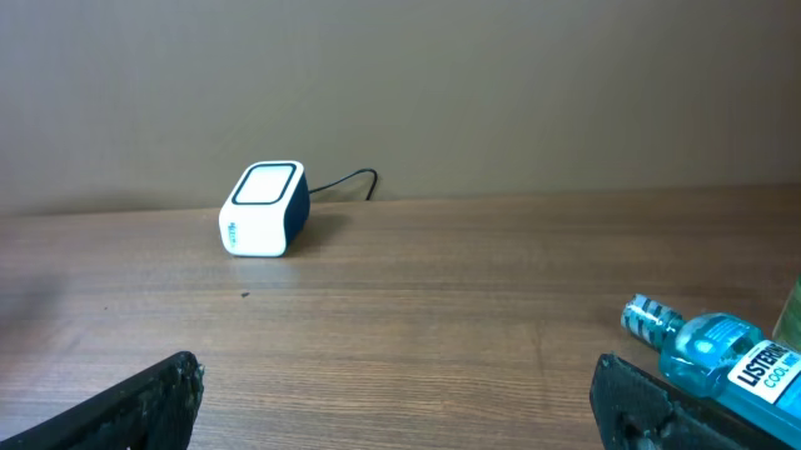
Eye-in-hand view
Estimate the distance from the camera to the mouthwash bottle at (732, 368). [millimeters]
255 mm

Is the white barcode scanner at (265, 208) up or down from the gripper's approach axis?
Down

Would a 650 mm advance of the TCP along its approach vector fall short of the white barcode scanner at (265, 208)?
Nope

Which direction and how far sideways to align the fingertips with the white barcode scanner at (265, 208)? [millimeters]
161 mm left

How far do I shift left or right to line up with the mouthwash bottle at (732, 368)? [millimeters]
212 mm right

